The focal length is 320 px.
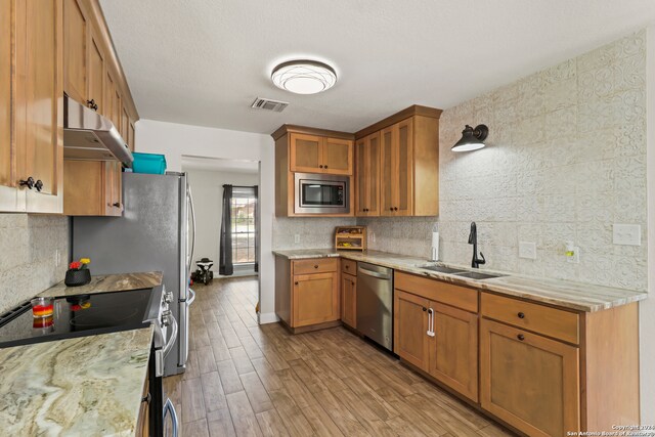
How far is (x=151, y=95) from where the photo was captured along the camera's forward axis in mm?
2783

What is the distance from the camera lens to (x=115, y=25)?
70.4 inches

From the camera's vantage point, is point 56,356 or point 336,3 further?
point 336,3

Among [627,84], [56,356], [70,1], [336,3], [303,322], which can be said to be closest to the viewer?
[56,356]

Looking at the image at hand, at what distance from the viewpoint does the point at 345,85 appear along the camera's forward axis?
259cm

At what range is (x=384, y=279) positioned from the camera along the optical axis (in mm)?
3098

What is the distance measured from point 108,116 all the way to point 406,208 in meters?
2.53

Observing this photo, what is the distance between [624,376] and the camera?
1792 millimetres

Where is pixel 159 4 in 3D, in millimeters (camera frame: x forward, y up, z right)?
(1625, 1076, -847)

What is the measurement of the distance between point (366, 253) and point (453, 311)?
168 centimetres

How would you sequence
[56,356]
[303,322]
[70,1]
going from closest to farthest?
[56,356] → [70,1] → [303,322]

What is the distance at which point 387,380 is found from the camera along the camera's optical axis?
2.64 m

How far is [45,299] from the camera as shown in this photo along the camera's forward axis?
1.75 m

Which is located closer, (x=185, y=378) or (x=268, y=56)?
(x=268, y=56)

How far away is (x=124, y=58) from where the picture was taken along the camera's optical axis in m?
2.14

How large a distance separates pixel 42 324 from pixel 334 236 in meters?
3.33

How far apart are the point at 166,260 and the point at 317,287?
1.69 metres

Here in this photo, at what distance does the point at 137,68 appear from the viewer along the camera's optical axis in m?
2.28

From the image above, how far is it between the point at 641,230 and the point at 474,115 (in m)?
1.51

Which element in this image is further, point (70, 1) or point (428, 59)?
point (428, 59)

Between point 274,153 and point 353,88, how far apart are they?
1758 mm

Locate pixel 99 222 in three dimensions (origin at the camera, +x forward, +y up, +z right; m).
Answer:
(2.47, -0.03, -1.74)

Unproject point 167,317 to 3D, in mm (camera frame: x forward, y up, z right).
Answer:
(2039, -627, -1011)
